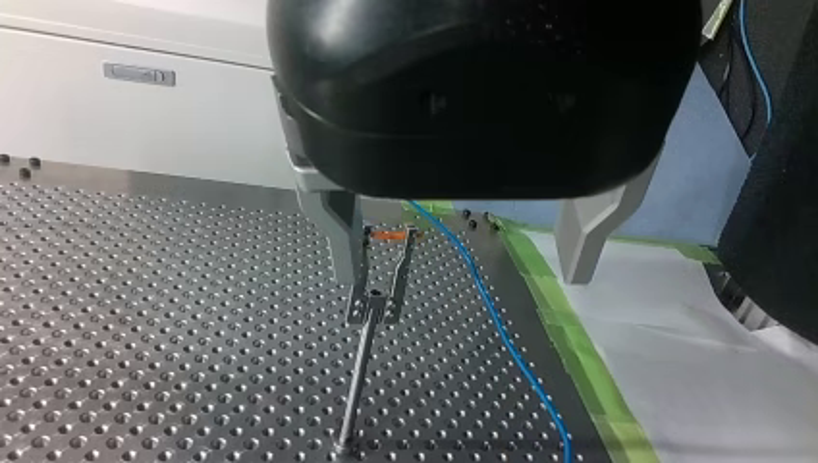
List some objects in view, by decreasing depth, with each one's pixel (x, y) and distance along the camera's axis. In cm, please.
- white metal cabinet: [220, 120], 110.6 cm
- green tape: [436, 207], 76.3 cm
- white paper sheet: [701, 386], 55.5 cm
- green tape: [626, 440], 45.5 cm

